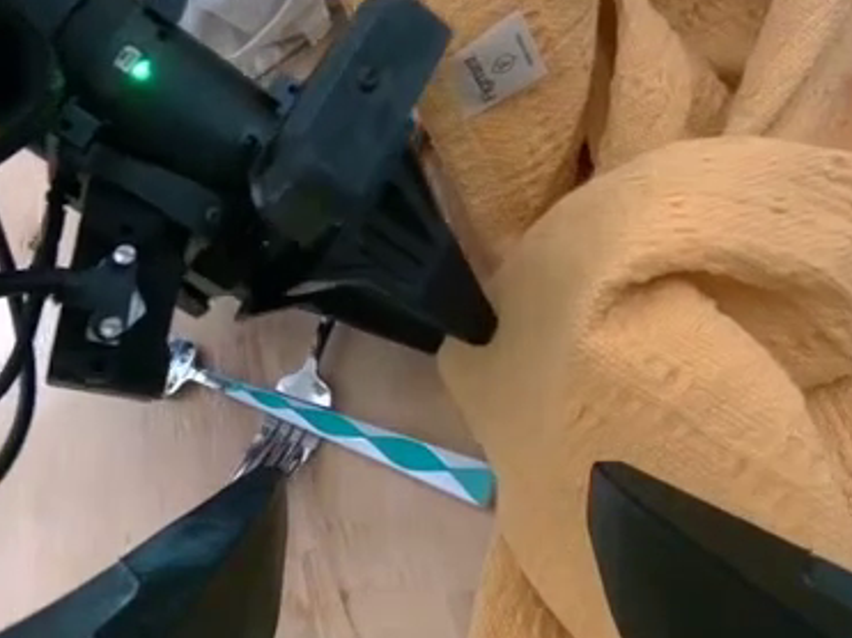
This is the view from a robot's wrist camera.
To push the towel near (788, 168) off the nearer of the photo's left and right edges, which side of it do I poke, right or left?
left

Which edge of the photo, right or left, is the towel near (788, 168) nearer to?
right

